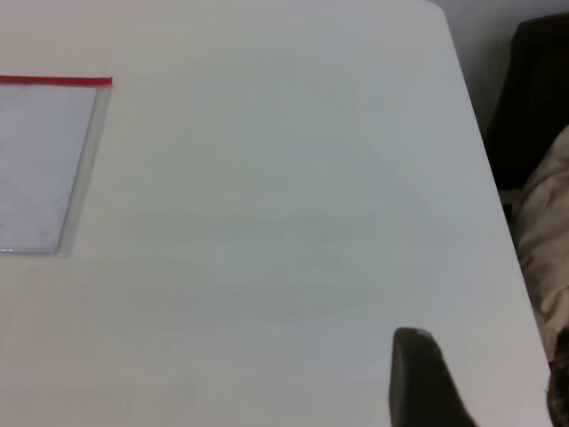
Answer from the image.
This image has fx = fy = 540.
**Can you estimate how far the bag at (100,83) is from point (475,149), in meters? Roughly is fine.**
A straight line from point (475,149) to the bag at (100,83) would be 0.45 meters long.

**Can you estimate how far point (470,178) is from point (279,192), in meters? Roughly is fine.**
A straight line from point (279,192) to point (470,178) would be 0.21 meters long.

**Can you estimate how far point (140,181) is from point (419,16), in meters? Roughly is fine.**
A straight line from point (419,16) to point (140,181) would be 0.45 meters long.

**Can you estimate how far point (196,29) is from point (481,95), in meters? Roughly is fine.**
A straight line from point (481,95) to point (196,29) would be 0.62 meters long.

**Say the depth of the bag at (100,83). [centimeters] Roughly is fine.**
The bag at (100,83) appears at a camera distance of 65 centimeters.

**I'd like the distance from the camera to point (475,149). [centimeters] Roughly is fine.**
The z-distance from the camera to point (475,149) is 62 centimeters.

